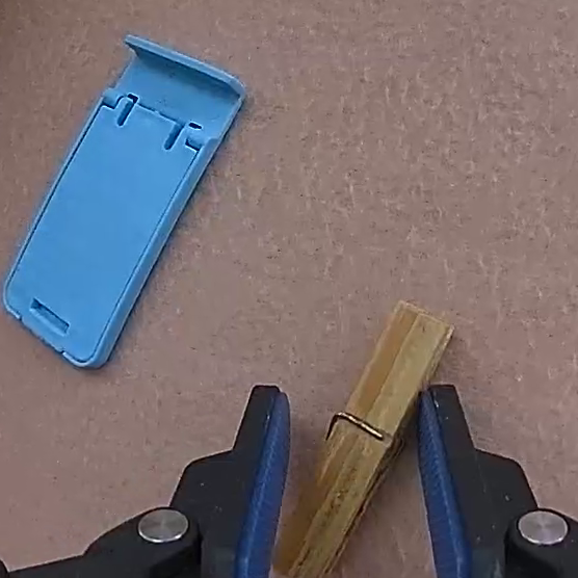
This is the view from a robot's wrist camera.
In image coordinates, must the blue phone stand at [120, 203] move up or down to reach the wooden clothespin?
down

To end up at the wooden clothespin, should the blue phone stand at [120, 203] be nudged left or right?
right

Is the wooden clothespin wider than 0.03 meters in width?
no

